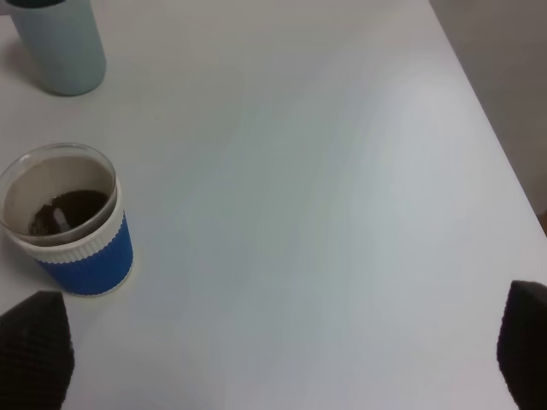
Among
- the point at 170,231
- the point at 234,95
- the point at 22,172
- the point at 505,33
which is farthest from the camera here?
the point at 505,33

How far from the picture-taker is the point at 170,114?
49.7 cm

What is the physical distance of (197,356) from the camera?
1.149 ft

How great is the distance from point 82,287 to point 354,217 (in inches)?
8.56

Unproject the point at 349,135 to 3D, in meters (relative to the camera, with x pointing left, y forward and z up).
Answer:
(-0.071, 0.498, 0.067)

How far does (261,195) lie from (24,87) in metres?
0.259

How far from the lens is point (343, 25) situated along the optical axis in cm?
61.6

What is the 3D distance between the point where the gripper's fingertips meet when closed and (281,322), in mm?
256

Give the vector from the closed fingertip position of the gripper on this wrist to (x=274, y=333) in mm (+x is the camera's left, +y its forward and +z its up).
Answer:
(3, 244, -60)

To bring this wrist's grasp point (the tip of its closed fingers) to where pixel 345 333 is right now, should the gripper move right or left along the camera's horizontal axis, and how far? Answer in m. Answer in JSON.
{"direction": "right", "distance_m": 0.047}

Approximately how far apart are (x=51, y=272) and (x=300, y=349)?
6.77 inches

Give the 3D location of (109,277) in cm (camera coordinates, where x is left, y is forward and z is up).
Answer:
(11.4, 36.0, -4.9)

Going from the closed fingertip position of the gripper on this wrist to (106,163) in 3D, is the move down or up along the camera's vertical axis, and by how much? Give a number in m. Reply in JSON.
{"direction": "up", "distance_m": 0.057}

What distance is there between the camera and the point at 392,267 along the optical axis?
1.335 ft

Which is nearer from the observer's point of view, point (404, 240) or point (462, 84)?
point (404, 240)

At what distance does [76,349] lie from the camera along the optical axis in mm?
348

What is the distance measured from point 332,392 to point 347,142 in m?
0.238

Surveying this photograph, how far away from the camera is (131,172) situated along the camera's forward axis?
1.469ft

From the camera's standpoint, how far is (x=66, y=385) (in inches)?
4.61

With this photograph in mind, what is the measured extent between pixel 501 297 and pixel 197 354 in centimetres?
23.0

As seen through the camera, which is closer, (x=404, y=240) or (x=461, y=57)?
(x=404, y=240)

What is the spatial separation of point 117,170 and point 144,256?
0.094m

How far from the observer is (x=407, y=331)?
373 millimetres

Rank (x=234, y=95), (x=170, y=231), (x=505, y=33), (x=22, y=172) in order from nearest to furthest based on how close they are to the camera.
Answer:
(x=22, y=172), (x=170, y=231), (x=234, y=95), (x=505, y=33)

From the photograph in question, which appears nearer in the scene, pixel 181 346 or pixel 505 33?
pixel 181 346

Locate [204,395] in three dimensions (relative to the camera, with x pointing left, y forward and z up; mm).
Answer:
(45, 335, -121)

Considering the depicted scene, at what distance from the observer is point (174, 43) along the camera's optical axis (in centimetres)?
56.9
